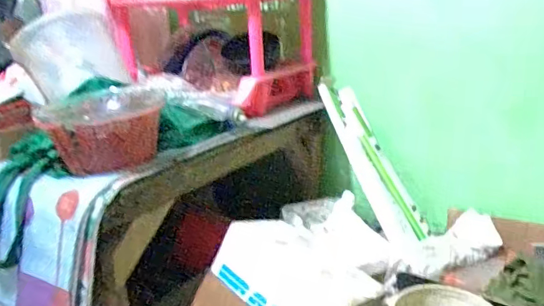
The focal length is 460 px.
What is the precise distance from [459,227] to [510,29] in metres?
0.472

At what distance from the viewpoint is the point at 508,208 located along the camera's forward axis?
1.073 metres

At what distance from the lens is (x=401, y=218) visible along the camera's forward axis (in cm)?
110.8

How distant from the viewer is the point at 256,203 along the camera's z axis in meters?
1.107

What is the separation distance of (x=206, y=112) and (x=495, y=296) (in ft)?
2.111

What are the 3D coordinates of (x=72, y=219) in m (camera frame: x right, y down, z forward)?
(-0.297, 0.099, 0.719)

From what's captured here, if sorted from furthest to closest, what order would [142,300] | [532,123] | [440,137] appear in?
1. [440,137]
2. [532,123]
3. [142,300]

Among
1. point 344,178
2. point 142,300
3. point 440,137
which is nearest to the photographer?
point 142,300

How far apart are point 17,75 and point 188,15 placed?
0.519m

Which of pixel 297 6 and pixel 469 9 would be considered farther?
pixel 297 6

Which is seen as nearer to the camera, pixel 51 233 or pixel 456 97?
pixel 51 233

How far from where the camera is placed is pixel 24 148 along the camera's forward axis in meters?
0.899

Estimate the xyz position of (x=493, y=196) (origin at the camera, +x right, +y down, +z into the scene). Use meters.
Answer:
(0.533, 0.105, 1.091)

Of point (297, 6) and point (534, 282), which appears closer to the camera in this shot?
point (534, 282)

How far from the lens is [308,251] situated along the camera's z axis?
0.894 meters

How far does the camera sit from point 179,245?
35.90 inches

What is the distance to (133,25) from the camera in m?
1.206

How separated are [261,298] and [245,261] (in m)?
0.073

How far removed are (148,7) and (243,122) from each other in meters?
0.503

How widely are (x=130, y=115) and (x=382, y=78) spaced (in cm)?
67.9

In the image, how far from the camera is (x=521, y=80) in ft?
3.340

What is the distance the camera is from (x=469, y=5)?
3.406 ft

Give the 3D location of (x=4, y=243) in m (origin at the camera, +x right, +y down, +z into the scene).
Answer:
(-0.430, 0.145, 0.782)
